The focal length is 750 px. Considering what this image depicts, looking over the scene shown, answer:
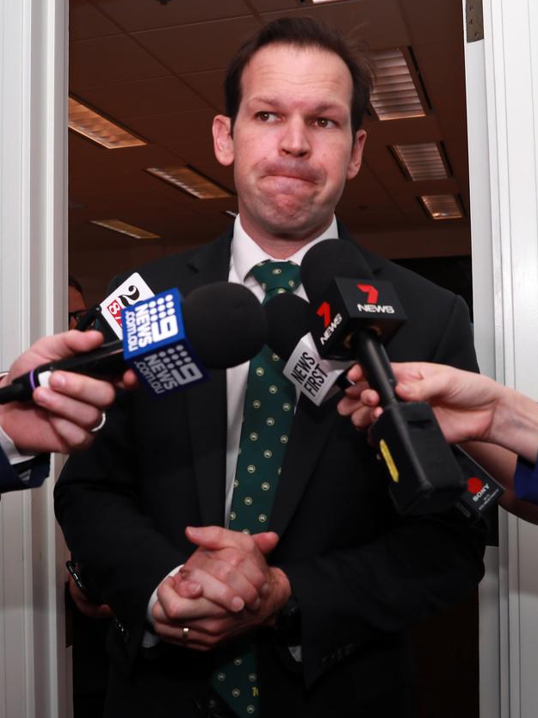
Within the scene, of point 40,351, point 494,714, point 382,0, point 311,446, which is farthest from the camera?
point 382,0

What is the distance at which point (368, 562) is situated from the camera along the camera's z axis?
127cm

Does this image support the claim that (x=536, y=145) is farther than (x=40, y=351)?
Yes

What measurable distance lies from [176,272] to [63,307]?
457 mm

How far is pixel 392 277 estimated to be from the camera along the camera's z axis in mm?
1453

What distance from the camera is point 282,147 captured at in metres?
1.42

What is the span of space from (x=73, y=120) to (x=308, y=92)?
16.7ft

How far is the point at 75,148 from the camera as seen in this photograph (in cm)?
672

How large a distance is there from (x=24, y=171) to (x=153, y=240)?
9883mm

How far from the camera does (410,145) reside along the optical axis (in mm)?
6901

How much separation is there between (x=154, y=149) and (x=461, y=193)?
3875 mm

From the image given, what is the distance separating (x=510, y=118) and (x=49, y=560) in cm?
139

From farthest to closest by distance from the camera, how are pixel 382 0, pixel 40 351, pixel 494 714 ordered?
pixel 382 0
pixel 494 714
pixel 40 351

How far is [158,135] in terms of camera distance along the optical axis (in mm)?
6429

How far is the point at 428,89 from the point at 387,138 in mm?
1089

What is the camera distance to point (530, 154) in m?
1.51

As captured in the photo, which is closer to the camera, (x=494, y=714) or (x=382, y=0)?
(x=494, y=714)

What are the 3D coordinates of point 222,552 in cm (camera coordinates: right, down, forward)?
(-7, 30, 118)

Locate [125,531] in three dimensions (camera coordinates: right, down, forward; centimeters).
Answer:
(-24, 29, 128)

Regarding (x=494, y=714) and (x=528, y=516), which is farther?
(x=494, y=714)

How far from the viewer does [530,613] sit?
1.50 metres

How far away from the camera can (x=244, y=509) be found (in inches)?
52.0

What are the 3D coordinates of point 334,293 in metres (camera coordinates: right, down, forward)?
(0.08, -0.08, 0.97)
